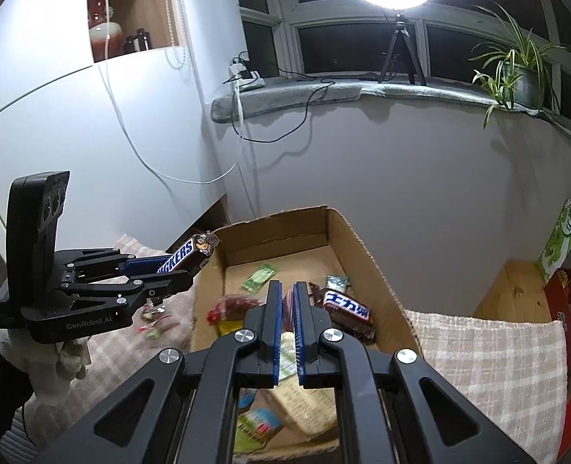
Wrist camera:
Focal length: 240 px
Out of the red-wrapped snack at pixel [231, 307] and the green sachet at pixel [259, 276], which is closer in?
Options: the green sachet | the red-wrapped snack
the red-wrapped snack

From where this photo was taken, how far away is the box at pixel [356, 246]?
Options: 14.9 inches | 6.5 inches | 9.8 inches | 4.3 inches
9.8 inches

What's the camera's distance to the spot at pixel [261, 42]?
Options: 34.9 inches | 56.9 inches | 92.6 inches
34.9 inches

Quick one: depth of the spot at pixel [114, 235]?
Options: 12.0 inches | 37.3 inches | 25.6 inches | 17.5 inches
17.5 inches

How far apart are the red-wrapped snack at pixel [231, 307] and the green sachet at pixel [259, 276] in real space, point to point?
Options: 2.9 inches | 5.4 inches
2.9 inches

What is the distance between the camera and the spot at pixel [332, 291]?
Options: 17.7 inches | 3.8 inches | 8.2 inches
8.2 inches

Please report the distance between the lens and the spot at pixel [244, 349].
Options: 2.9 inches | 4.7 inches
2.9 inches

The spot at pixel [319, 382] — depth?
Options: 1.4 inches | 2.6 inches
2.6 inches

